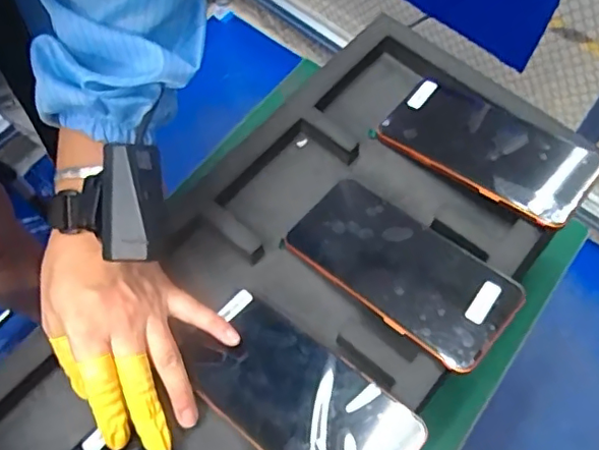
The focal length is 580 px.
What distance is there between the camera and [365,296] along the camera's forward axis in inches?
15.75

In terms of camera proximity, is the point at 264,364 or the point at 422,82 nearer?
the point at 264,364

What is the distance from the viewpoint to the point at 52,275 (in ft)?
1.20

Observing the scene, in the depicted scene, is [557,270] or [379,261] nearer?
[379,261]

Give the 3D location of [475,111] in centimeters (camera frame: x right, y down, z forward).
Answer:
(14.3, -9.2, 46.8)

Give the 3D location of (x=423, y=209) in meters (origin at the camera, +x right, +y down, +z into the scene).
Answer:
(0.095, -0.012, 0.441)

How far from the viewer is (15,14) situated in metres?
0.41

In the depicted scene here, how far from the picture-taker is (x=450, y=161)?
45.0 cm

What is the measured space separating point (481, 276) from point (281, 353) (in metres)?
0.15

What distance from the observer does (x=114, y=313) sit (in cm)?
35.2

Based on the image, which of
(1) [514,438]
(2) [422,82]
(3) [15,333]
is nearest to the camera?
(2) [422,82]

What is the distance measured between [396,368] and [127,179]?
0.21m

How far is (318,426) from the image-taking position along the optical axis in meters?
0.36

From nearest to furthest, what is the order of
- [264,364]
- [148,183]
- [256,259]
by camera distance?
[148,183]
[264,364]
[256,259]

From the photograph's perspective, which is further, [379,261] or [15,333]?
[15,333]

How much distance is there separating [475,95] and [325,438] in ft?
0.97

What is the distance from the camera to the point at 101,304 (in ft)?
1.15

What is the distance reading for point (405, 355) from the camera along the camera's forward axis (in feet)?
1.27

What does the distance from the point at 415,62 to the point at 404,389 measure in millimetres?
274

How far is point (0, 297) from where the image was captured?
818 mm

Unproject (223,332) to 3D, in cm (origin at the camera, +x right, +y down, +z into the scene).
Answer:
(-5.0, 7.0, 37.8)

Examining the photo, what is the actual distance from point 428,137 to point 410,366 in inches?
7.28

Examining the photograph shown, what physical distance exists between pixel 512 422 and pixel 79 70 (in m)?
0.93
